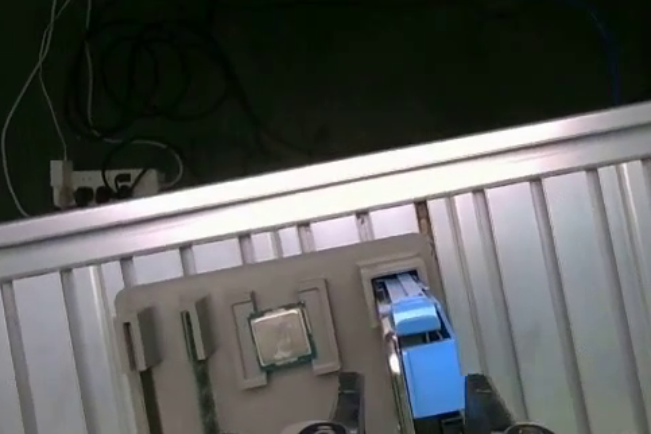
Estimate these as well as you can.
Operator: will need to grip the processor chip at <281, 333>, how wide is it
A: 5.2 centimeters
B: 1.5 centimeters
C: 3.4 centimeters
D: 2.2 centimeters
Robot: C: 3.4 centimeters
Operator: please estimate depth for the processor chip at <281, 333>
A: 16.0 centimeters
B: 67.4 centimeters
C: 32.9 centimeters
Robot: C: 32.9 centimeters
